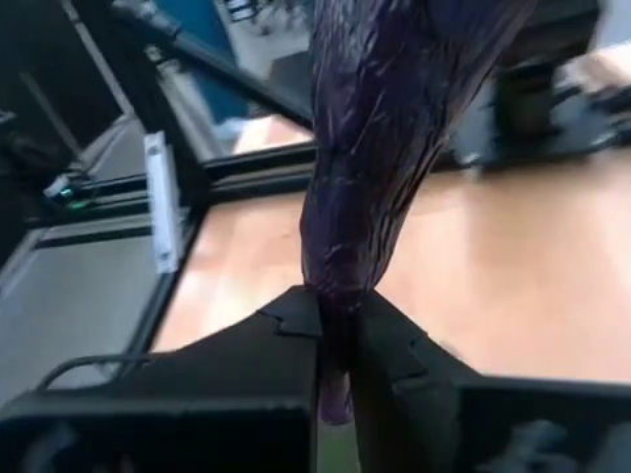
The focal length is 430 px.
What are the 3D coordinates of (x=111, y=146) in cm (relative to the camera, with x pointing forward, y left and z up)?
(281.4, 142.3, 62.6)

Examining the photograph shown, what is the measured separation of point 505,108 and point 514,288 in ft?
0.612

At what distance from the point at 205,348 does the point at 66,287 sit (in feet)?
6.999

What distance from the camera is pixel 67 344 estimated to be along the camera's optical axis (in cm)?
158.1

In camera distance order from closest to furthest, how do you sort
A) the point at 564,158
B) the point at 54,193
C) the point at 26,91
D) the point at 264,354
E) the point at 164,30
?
1. the point at 264,354
2. the point at 164,30
3. the point at 564,158
4. the point at 54,193
5. the point at 26,91

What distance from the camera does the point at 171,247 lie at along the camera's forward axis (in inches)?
17.75

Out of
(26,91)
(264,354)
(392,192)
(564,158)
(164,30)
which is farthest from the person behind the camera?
(26,91)

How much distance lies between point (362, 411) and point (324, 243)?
3.2 cm

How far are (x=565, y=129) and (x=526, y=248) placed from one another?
0.471 feet

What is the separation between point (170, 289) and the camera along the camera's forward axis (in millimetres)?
433

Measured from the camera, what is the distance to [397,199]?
0.084m

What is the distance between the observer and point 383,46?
7.0cm

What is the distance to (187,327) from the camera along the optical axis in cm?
39.2

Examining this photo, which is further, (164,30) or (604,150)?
(604,150)

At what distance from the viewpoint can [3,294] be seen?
1.926m

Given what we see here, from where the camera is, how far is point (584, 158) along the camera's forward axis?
42.4 centimetres

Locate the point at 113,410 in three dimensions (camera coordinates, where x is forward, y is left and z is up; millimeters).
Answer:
(32, 16, -14)

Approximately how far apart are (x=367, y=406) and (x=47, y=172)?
2.018ft

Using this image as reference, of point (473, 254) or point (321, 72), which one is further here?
point (473, 254)

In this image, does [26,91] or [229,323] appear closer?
[229,323]

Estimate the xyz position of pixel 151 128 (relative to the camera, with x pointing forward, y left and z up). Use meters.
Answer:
(0.442, 0.178, 0.117)

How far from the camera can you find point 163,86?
0.418 m

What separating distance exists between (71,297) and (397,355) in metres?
2.054
